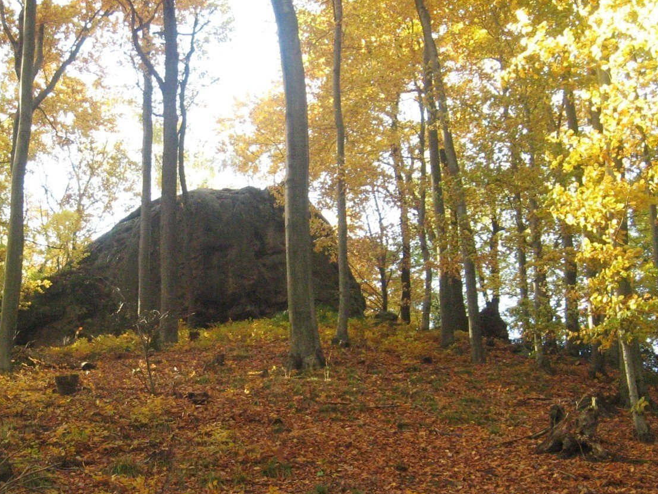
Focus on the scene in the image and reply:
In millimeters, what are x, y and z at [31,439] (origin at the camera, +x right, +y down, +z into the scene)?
(-3070, 1995, 6686)

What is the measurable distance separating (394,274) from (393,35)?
9.96m

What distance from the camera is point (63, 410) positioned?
7.84 meters

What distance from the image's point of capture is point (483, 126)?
15190 mm

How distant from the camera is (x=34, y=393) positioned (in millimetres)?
8444

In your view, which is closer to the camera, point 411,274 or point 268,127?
point 268,127

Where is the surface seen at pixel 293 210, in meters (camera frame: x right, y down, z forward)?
(-0.58, -0.56, 10.80)

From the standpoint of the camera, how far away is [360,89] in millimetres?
18560

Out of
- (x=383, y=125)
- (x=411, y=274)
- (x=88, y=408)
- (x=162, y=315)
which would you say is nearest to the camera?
(x=88, y=408)

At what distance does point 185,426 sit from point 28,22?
24.4 ft

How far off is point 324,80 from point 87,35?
6515mm

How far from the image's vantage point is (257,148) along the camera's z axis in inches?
842

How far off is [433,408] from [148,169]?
9929mm

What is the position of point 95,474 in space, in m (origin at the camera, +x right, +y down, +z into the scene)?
(-2.14, 2.09, 6.00)

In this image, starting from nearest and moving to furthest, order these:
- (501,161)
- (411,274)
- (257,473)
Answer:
(257,473), (501,161), (411,274)

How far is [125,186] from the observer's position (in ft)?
84.7

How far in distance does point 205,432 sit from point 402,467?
2.17 metres

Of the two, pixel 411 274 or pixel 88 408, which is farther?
pixel 411 274

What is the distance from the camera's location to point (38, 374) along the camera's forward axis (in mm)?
10156

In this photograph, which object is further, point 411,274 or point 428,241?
point 411,274

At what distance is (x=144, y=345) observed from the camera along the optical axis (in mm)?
8995

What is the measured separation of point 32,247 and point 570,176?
1640 centimetres

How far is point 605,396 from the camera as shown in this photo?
39.2ft
